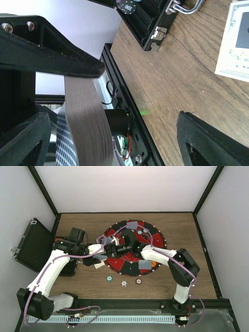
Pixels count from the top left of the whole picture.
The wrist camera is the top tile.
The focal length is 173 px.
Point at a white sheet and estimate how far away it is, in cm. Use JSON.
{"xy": [235, 55], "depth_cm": 19.6}
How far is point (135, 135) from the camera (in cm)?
38.0
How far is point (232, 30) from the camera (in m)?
0.201
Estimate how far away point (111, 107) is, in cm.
52.3
